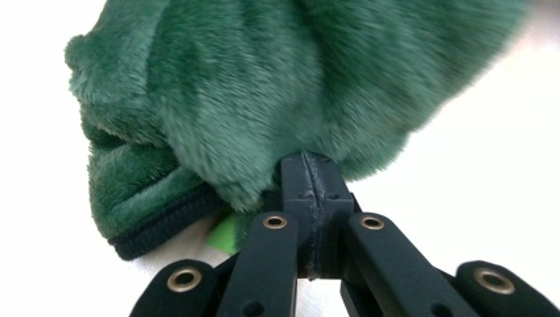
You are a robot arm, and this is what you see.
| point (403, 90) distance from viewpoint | 9.3 centimetres |
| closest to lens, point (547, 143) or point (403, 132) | Point (403, 132) |
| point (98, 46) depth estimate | 8.4 centimetres |
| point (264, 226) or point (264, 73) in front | Point (264, 226) |
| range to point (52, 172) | 11.8 centimetres |
